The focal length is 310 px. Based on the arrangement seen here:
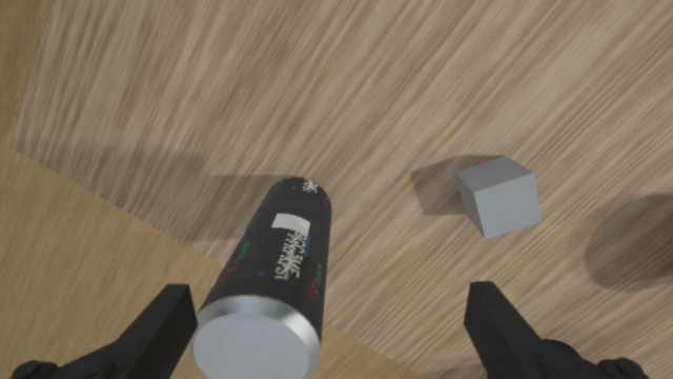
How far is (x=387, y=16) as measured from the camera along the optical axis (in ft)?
0.636

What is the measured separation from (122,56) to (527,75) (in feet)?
0.872

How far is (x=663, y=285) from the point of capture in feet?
0.873

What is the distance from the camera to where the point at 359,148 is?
227mm

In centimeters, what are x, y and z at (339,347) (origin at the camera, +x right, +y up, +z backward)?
(1.1, -65.4, -129.6)

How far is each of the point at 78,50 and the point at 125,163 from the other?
0.079 metres

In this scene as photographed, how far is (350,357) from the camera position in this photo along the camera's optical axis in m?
1.316

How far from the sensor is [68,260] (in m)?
1.158

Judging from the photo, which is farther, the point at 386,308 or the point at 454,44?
the point at 386,308

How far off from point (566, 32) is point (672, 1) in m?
0.060

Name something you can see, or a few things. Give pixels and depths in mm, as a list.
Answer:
- block [498, 196]: 198 mm
- can [270, 291]: 120 mm

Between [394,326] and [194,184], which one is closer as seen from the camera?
[194,184]

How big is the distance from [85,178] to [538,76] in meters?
0.333

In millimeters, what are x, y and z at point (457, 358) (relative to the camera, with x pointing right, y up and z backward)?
(118, -164, -305)

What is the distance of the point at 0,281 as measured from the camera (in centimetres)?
120.4

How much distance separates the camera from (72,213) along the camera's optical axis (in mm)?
1081

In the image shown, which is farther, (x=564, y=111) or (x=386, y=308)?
(x=386, y=308)

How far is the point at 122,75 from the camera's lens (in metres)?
0.211
